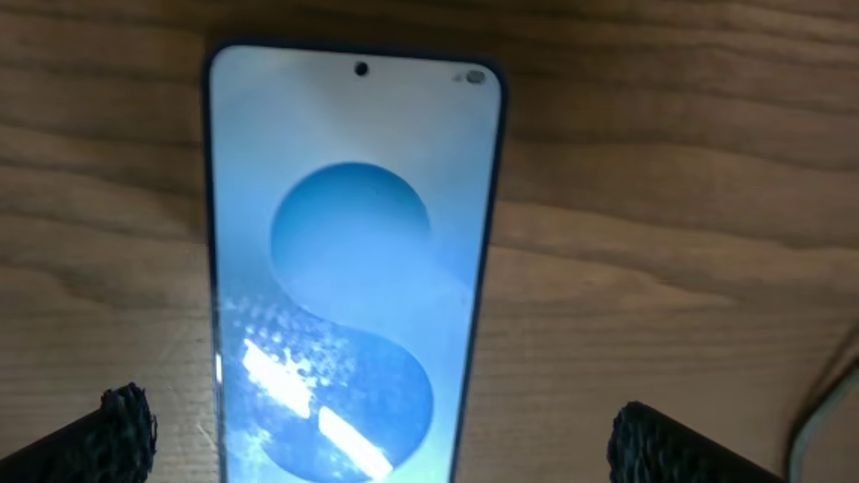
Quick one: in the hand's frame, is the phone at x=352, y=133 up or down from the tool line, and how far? Up by 1.9 inches.
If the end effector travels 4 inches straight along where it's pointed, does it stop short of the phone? No.
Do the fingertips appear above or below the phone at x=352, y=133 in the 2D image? Below.
